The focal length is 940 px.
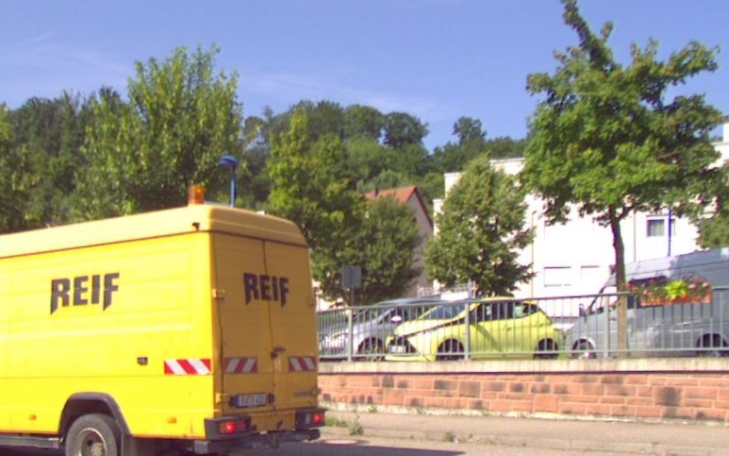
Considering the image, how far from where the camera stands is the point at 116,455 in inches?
355

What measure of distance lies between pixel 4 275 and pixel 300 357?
3463 millimetres

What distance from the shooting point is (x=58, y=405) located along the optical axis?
944cm

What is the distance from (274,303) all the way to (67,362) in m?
2.25

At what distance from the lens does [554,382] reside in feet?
51.7

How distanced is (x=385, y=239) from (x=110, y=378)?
43225mm

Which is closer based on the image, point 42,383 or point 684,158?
point 42,383

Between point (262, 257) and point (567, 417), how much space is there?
775 centimetres

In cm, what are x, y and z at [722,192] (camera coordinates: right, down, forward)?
(607, -54, 1788)

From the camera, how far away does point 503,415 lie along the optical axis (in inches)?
632

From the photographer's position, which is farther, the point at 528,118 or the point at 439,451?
the point at 528,118

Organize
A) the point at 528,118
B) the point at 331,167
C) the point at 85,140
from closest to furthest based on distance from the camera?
the point at 528,118, the point at 85,140, the point at 331,167

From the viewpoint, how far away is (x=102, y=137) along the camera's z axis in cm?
2246

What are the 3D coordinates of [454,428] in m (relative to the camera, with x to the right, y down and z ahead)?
(1.33, 2.95, 14.52)

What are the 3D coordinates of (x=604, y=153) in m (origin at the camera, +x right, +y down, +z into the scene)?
(3.99, -1.19, 17.33)

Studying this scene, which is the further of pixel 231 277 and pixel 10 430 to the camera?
pixel 10 430

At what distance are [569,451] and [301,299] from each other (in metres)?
4.59

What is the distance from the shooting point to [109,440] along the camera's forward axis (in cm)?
899

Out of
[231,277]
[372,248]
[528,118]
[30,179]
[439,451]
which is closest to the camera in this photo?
[231,277]

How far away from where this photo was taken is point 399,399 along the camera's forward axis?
16.9 metres

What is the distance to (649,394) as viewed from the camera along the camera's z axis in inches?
593

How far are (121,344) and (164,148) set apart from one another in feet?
43.6

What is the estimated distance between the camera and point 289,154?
27.0m
